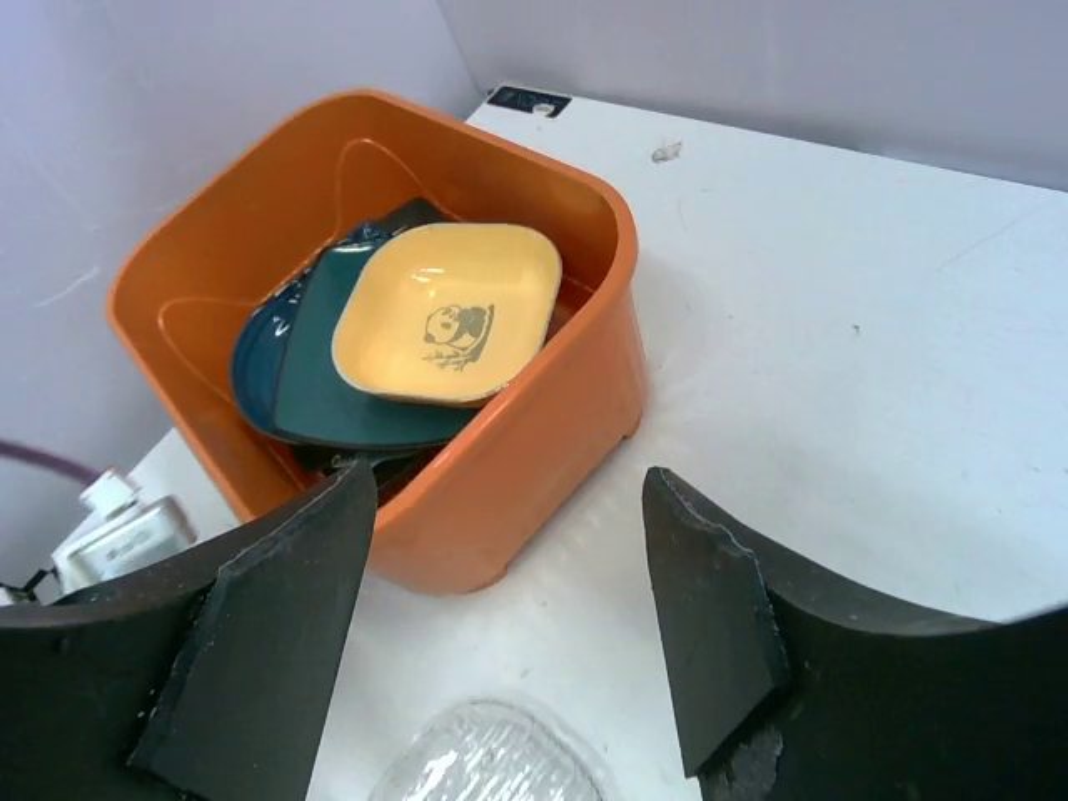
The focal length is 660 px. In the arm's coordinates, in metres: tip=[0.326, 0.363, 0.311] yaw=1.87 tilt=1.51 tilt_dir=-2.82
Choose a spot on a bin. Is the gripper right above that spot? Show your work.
Bin: pixel (499, 468)
Spot straight below the gripper: (688, 715)
Gap right in the image: about -0.068 m
Gap up in the image: about 0.104 m
Image right, in the arm's axes = (cos(yaw), sin(yaw)) = (cos(1.87), sin(1.87)) = (-0.295, 0.956)
Image up, in the arm's axes = (-sin(yaw), cos(yaw)) = (-0.956, -0.295)
Move = gap right * image right + gap up * image up = -0.068 * (-0.295, 0.956) + 0.104 * (-0.956, -0.295) = (-0.079, -0.096) m
Target = tip + move = (0.326, 0.363) + (-0.079, -0.096) = (0.247, 0.267) m
Length of the move = sqrt((-0.079)^2 + (-0.096)^2) = 0.124 m
Lined up (within 0.02 m)? 0.124 >= 0.02, so no
